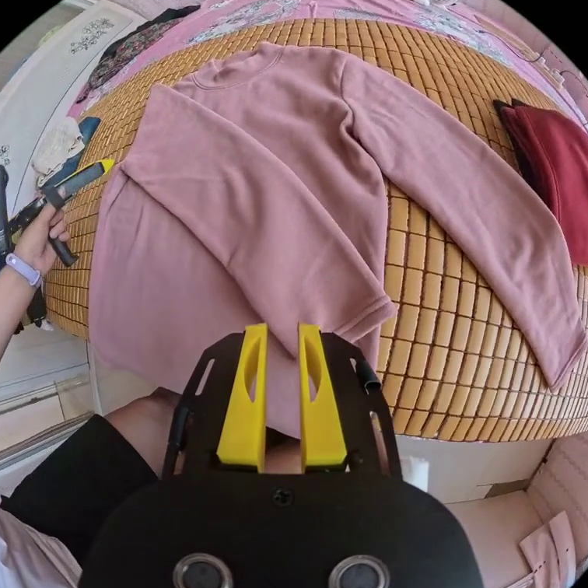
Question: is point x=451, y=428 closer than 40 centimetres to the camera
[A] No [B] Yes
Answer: B

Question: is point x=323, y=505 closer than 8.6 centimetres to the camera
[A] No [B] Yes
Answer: B

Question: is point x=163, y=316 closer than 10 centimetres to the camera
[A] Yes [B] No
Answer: B

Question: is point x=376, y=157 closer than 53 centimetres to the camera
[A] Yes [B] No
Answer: A

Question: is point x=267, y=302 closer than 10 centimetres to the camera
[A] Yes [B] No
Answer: B

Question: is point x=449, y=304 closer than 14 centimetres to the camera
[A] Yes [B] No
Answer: B

